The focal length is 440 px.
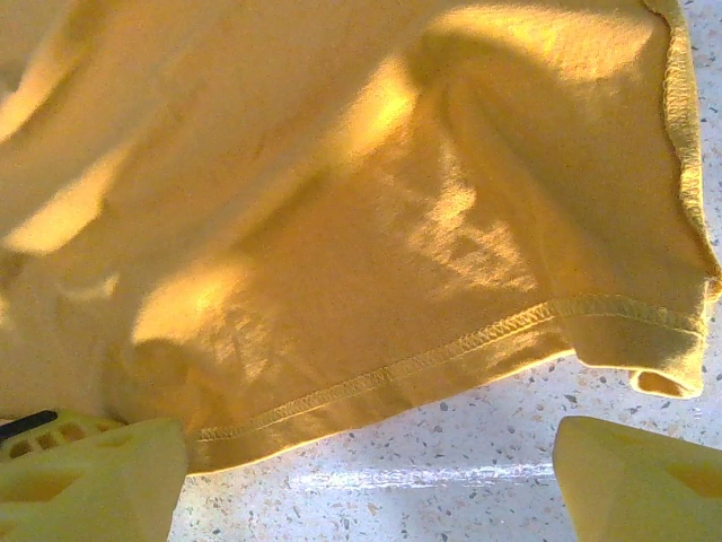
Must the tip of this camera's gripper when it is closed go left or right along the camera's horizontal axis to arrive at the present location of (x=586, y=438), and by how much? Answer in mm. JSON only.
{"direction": "right", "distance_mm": 40}

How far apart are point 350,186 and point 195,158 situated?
0.09 m

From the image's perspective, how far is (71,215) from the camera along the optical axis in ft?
0.87

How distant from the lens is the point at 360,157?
0.644 feet

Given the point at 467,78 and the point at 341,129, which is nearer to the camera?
the point at 467,78

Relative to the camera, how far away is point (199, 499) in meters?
0.24

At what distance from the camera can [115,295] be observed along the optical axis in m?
0.26

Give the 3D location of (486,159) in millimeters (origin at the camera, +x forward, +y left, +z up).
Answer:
(175, -49, 46)

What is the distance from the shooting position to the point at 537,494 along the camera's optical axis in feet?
0.57

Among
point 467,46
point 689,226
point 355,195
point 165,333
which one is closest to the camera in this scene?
point 689,226

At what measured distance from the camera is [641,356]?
14.9 centimetres

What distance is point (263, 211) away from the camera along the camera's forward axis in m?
0.22

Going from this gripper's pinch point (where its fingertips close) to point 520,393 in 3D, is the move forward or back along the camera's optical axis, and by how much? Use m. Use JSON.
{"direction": "forward", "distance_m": 0.083}

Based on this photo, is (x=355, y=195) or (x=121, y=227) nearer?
(x=355, y=195)

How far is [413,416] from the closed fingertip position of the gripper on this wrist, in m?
0.10

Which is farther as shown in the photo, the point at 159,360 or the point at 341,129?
the point at 159,360

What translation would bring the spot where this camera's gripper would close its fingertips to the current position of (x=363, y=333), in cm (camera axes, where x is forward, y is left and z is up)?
(10.6, 0.1, 0.8)

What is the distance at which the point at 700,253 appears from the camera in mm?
149

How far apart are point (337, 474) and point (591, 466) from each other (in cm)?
15.0

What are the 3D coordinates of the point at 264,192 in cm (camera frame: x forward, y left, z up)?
(21.5, 4.8, 4.0)

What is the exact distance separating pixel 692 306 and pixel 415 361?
102mm

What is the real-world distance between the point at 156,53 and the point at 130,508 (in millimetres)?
240

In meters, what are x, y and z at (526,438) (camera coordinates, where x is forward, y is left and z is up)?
(0.176, -0.065, -0.065)

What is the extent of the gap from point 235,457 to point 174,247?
0.12 m

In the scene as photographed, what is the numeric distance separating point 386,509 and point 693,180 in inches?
7.05

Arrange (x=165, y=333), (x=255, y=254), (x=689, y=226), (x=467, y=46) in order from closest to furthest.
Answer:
(x=689, y=226)
(x=467, y=46)
(x=255, y=254)
(x=165, y=333)

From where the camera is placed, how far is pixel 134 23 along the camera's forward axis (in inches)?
9.54
